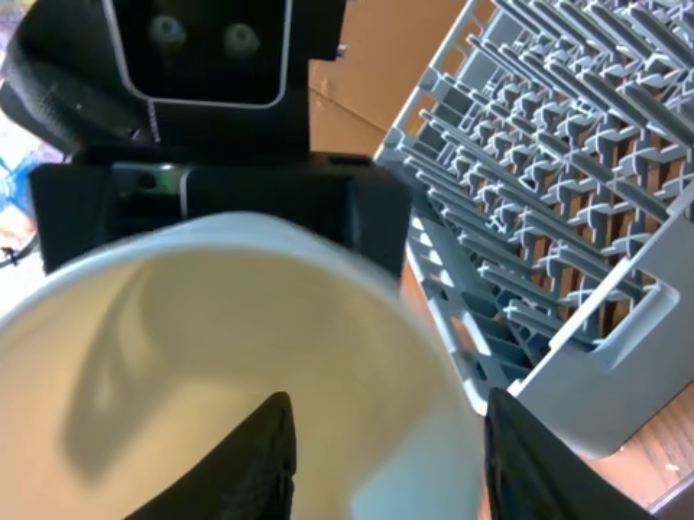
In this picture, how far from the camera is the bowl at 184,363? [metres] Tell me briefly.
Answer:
It's 0.121 m away.
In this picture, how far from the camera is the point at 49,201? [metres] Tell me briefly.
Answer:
It's 0.122 m away.
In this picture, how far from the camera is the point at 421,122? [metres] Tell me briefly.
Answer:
It's 0.650 m away.
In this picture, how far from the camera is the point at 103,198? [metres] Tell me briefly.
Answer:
It's 0.126 m away.
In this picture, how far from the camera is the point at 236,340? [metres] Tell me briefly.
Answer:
It's 0.121 m away.
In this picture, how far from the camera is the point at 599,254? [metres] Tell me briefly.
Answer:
It's 0.365 m away.
